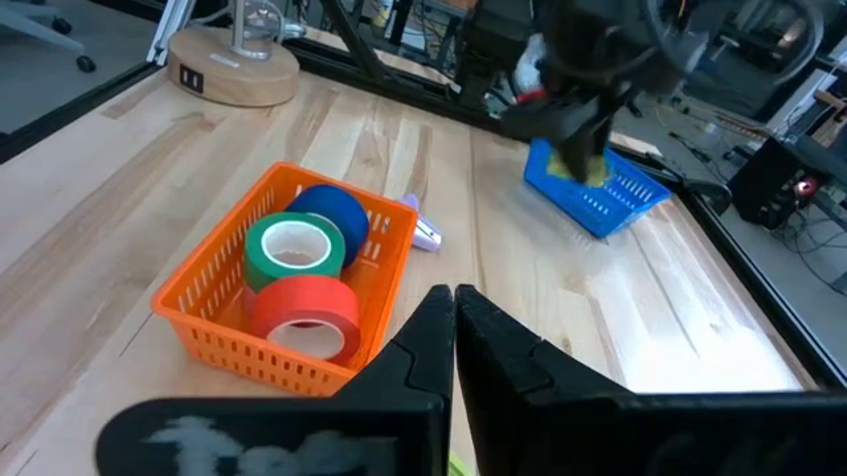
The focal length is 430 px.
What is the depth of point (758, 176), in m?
2.965
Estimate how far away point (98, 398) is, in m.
0.216
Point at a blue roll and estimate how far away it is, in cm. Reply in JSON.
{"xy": [335, 210], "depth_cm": 29.5}
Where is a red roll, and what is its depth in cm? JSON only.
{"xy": [307, 311], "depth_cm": 22.1}
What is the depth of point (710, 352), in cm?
39.9
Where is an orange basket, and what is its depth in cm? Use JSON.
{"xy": [201, 339], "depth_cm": 21.4}
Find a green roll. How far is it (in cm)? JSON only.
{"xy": [294, 249], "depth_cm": 27.1}
